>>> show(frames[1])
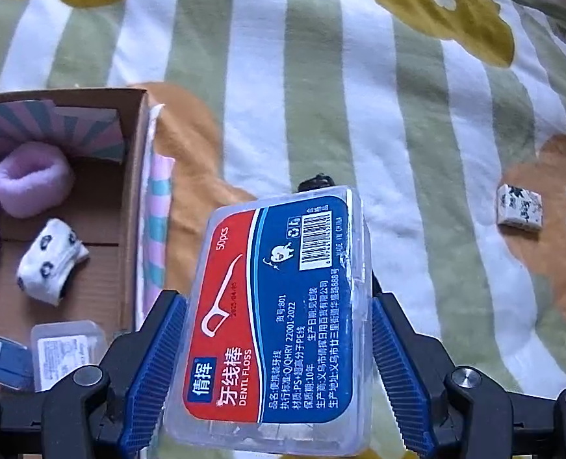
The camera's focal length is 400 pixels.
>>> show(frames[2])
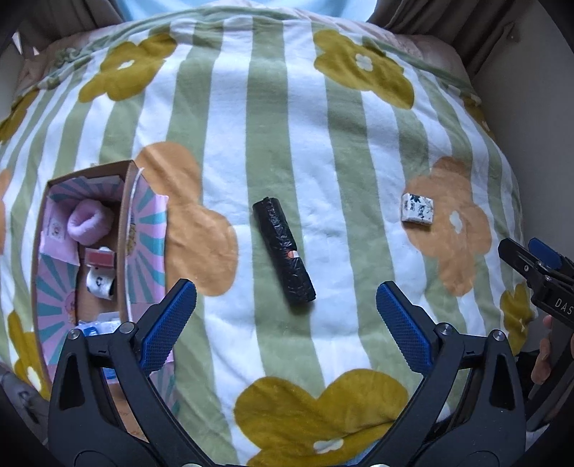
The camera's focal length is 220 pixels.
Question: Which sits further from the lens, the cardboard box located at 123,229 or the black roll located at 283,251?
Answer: Looks like the black roll.

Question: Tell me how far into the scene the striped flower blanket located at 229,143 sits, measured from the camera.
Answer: Depth: 0.321m.

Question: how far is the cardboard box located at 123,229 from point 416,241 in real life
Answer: Around 0.406m, point to point.

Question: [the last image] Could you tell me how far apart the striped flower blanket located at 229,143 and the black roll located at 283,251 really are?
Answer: About 0.186m apart.

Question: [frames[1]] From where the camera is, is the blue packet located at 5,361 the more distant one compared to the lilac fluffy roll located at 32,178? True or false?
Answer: false

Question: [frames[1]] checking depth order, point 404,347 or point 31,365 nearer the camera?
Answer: Point 404,347 is closer to the camera.

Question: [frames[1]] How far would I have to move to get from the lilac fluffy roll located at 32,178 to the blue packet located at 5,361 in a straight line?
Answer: They're about 0.160m apart.

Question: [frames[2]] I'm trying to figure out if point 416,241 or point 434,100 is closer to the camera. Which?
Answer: Looks like point 416,241.

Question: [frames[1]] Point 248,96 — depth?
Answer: It's 0.420m away.

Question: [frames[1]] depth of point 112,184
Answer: It's about 0.361m away.

